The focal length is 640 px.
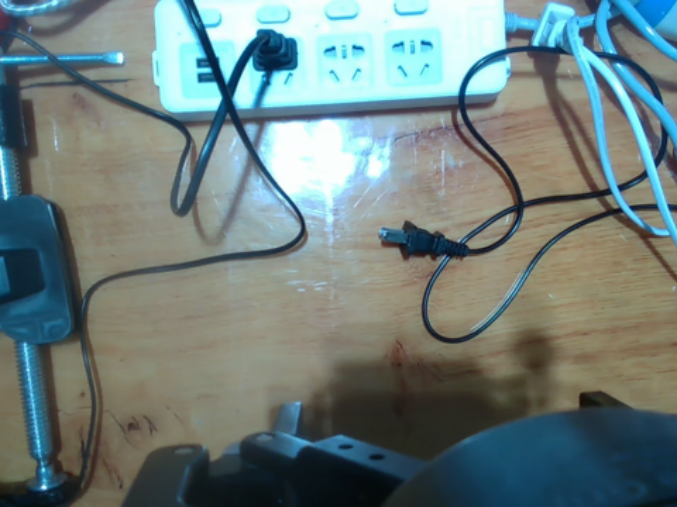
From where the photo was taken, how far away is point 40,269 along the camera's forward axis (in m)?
0.392

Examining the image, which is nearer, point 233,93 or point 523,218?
point 233,93

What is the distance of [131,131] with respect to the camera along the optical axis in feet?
1.385

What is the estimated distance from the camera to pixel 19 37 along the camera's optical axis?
0.398 metres

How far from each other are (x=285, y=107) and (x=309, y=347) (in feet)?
0.516

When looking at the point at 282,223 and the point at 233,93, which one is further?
the point at 282,223

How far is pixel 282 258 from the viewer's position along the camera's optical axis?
0.425 m

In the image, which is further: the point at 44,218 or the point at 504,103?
the point at 504,103

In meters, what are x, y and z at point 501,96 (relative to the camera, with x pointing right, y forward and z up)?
(0.108, 0.425, 0.104)

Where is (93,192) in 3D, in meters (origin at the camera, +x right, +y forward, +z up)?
(-0.163, 0.423, 0.041)

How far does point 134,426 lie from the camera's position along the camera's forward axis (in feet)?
1.397

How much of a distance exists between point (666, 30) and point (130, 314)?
15.29 inches

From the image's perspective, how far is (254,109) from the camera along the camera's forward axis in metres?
0.399

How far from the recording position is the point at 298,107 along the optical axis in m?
0.401

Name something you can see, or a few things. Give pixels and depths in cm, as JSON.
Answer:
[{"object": "unplugged black plug", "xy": [411, 241], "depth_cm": 40.4}]

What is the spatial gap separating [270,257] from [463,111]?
0.155 m

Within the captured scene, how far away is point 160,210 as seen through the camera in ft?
1.391

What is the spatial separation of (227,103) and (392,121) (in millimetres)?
109
